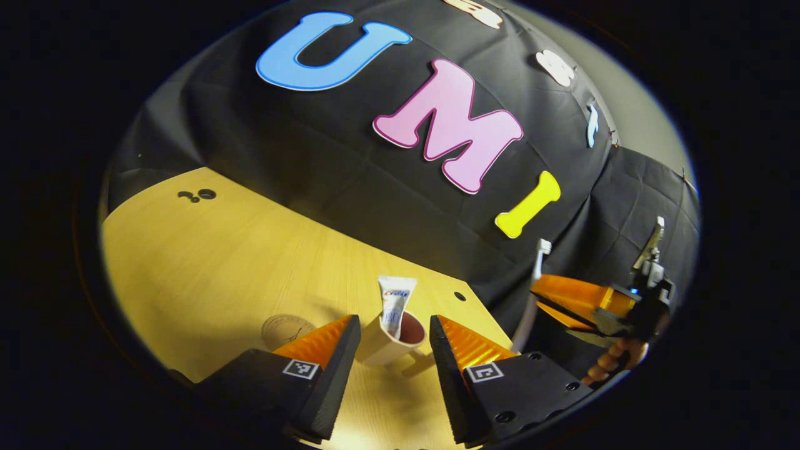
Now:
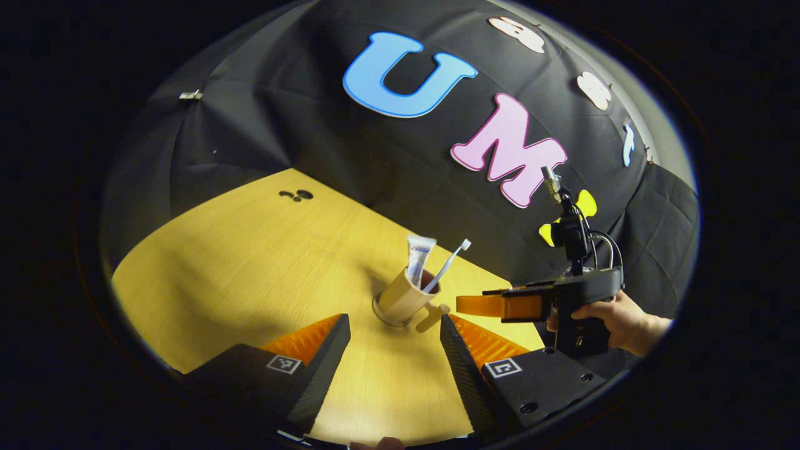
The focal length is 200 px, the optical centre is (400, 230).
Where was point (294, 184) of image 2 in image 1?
[197, 183]
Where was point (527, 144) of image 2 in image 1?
[473, 116]
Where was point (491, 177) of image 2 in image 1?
[429, 156]
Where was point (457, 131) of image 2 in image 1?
[382, 102]
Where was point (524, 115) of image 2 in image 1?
[468, 83]
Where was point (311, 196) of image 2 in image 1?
[214, 195]
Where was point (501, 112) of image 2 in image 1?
[439, 78]
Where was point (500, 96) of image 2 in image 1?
[438, 61]
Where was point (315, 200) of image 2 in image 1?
[218, 199]
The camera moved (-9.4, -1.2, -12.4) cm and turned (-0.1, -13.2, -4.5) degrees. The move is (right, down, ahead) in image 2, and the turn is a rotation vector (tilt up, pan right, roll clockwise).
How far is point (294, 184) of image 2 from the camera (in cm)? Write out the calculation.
Match in image 1: (197, 183)
Lens distortion: too large to triangulate
Estimated depth ≈ 53.9 cm
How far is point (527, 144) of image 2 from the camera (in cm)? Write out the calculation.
Match in image 1: (473, 116)
Lens distortion: too large to triangulate
Estimated depth ≈ 47.6 cm
